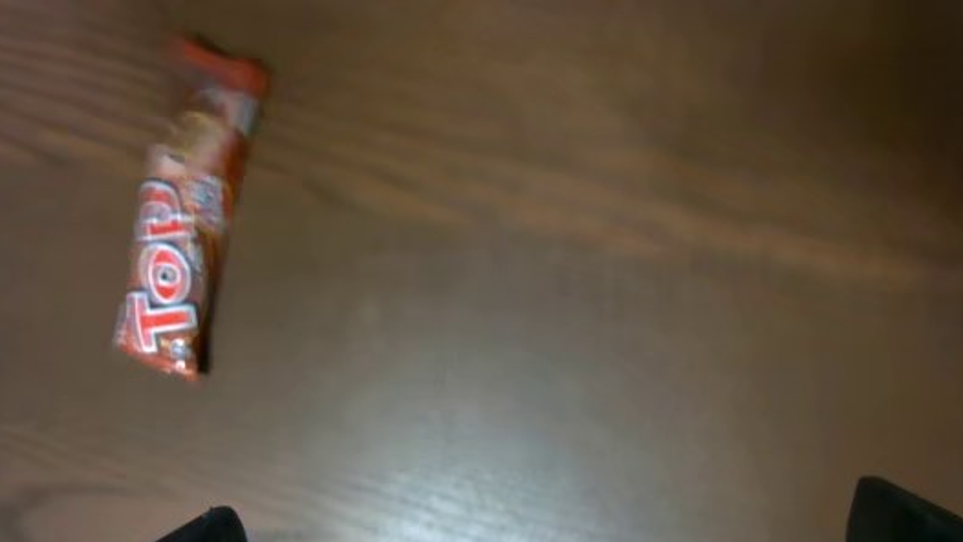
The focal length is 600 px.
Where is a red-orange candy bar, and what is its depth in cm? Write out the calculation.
Location: (196, 162)
Endpoints: (153, 364), (222, 55)
Apparent size = √((222 - 153)² + (364 - 55)²) = 317 px
Physical size ≈ 17.4 cm
Depth = focal length × physical size / apparent size = 600 × 17.4 / 317 = 32.9 cm
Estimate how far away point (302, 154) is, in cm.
32.6
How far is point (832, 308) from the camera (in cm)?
29.6
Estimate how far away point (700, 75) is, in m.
0.301
